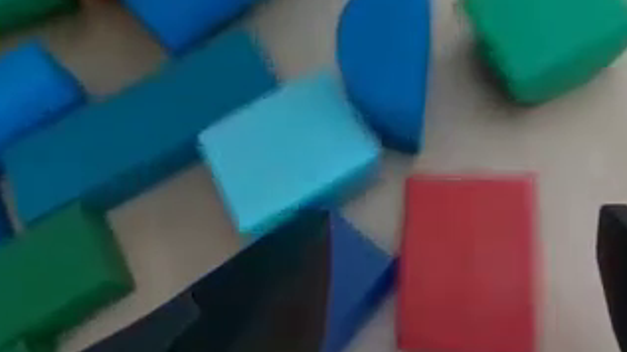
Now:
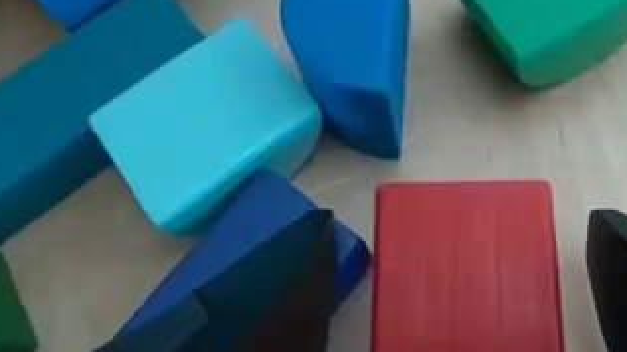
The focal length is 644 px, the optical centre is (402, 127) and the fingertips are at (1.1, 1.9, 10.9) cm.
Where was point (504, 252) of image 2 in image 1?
[499, 228]
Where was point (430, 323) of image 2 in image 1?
[442, 280]
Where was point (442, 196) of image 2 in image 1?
[455, 186]
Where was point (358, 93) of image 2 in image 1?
[394, 111]
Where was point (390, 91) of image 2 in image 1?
[417, 110]
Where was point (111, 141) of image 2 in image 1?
[216, 157]
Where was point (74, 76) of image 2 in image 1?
[180, 95]
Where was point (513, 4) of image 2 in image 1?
[513, 42]
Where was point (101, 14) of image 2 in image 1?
[203, 47]
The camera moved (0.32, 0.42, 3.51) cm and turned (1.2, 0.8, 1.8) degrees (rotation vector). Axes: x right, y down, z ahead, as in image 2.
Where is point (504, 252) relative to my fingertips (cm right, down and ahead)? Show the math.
In image 1: (499, 228)
Lens distortion: small, but the parallax is too slight for a reliable depth
Estimated depth ~ 9.8 cm
Right of the camera = (x - centre x) * depth / focal length = (504 - 402) * 9.8 / 644 = 1.6 cm
Down from the camera = (y - centre y) * depth / focal length = (252 - 127) * 9.8 / 644 = 1.9 cm
Offset = (right, down, depth) - fingertips = (1.6, 1.9, 9.8) - (1.1, 1.9, 10.9) = (0.5, 0.0, -1.1) cm
Between the fingers? yes
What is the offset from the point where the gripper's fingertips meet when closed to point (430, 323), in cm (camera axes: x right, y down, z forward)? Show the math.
In image 1: (442, 280)
Lens distortion: small
Without the rotation = (442, 280) rotated by (-1.2, -0.8, -1.8) degrees = (438, 293)
Disparity in y = 293 - 323 = -30 px
Pixels from centre = 293 - 127 = 166 px
Depth = (focal length * move down - pixels from centre * move ahead) / disparity = (644 * 0.42 - 166 * 3.51) / (-30) = (270.48 - 582.66) / (-30) = -312.18 / (-30) = 10.4 cm
Right of the camera = (x - centre x) * depth / focal length = (430 - 402) * 10.4 / 644 = 0.5 cm
Down from the camera = (y - centre y) * depth / focal length = (323 - 127) * 10.4 / 644 = 3.2 cm
Offset = (right, down, depth) - fingertips = (0.5, 3.2, 10.4) - (1.1, 1.9, 10.9) = (-0.6, 1.3, -0.5) cm
Between the fingers? maybe
